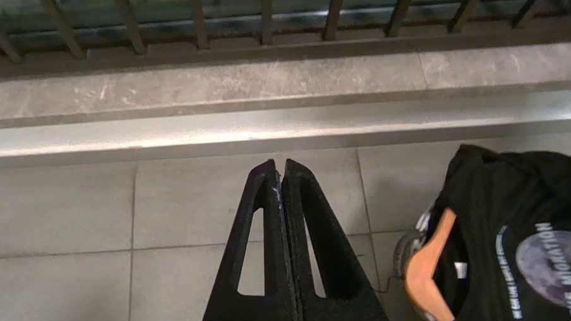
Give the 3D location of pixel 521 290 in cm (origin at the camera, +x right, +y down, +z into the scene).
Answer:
(36.4, 20.4, 67.2)

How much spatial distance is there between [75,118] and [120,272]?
0.38 meters

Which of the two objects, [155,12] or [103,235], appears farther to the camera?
[103,235]

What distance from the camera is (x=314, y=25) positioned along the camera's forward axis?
84.7cm

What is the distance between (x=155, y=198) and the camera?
1020 mm

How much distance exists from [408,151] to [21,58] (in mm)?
910

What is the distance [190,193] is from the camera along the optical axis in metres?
1.03

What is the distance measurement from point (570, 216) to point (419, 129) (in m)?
0.39

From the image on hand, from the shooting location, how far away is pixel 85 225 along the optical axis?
0.98m

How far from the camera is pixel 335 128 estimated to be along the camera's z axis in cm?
102.7

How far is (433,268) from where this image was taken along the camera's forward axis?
2.069ft

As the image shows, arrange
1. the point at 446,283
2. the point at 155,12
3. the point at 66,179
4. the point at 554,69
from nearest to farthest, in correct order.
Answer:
the point at 446,283 → the point at 155,12 → the point at 554,69 → the point at 66,179

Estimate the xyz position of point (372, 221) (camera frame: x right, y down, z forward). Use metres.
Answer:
(0.207, 0.149, 1.030)

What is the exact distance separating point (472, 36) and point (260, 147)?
509 mm

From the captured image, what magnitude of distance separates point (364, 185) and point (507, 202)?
380 mm

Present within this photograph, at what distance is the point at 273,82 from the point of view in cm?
86.0

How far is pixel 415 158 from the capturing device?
1.10 meters

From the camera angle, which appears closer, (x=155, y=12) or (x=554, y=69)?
(x=155, y=12)

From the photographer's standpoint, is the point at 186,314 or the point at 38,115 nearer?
the point at 38,115

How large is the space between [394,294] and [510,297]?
1.094 feet

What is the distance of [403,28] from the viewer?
86.4 centimetres

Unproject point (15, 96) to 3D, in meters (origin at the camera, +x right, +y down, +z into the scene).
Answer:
(-0.558, -0.133, 0.812)

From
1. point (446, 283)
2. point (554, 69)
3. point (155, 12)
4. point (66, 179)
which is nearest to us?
point (446, 283)
